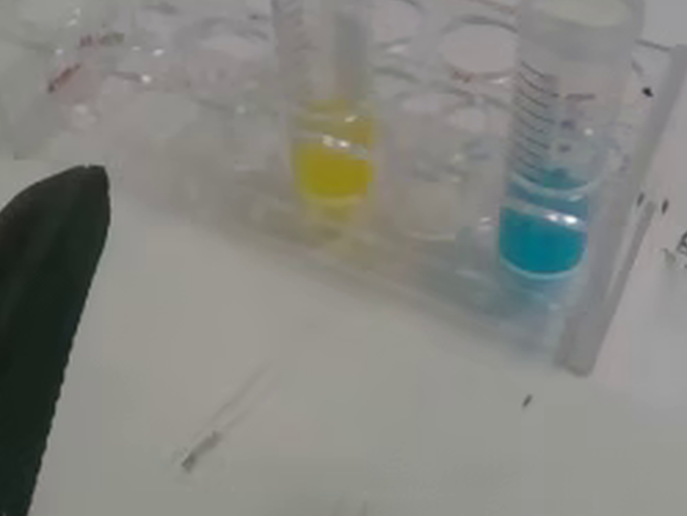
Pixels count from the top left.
[request] Say whether the tubes at pixel x=544, y=211 sits closer to the lens than the surface at x=420, y=194 does.
[reply] Yep
[request] Need depth of the surface at x=520, y=111 from the camera. (Unit: m)
[reply] 0.244m
[request] Estimate the distance from the camera to the surface at x=663, y=475. (Unit: m)
[reply] 0.274m
[request] Checking: how far is the surface at x=663, y=475 from the tubes at pixel x=544, y=211 (m)?
[reply] 0.091m
